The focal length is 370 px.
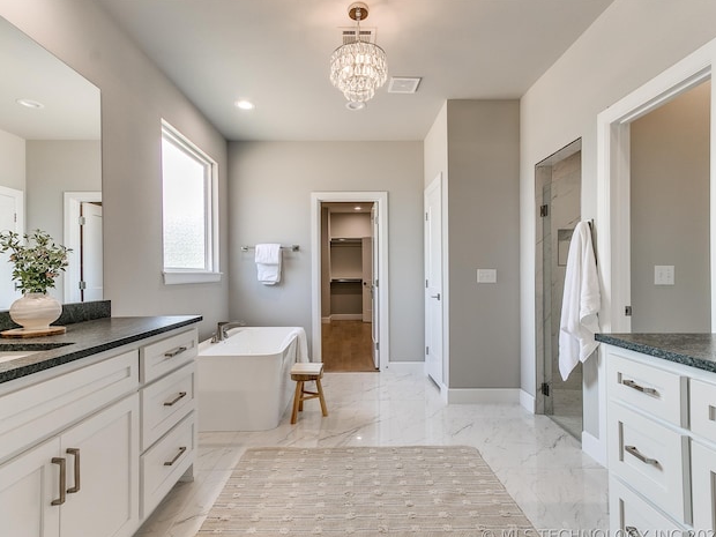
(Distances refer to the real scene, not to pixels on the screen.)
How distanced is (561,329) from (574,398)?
1295 mm

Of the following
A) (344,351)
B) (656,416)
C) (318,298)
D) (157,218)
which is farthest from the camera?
(344,351)

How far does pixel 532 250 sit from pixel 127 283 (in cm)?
286

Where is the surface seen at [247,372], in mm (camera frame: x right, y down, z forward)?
(-776, 732, 2575)

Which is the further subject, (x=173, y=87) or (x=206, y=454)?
(x=173, y=87)

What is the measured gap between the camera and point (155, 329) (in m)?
1.49

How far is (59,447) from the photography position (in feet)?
3.29

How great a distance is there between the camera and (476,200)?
3121 millimetres

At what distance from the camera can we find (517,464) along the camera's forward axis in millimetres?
2110

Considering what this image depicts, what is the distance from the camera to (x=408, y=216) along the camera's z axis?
13.6ft

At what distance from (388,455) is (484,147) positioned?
2522 millimetres

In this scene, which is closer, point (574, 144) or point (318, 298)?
point (574, 144)

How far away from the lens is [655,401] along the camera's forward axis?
1037 mm

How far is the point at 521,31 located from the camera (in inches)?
87.8

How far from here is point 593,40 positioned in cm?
217

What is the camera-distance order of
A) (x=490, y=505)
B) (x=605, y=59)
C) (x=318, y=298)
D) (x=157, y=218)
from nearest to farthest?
(x=490, y=505), (x=605, y=59), (x=157, y=218), (x=318, y=298)

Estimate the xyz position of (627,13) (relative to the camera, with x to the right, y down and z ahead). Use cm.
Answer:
(139, -131, 188)

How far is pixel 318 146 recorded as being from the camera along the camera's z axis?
13.6 feet

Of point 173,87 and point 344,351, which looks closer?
point 173,87

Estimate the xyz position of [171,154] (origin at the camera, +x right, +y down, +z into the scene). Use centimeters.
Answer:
(-155, -95, 306)

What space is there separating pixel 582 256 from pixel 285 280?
2936 millimetres

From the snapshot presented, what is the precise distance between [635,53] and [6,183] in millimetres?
2878

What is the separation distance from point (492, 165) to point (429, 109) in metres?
0.78
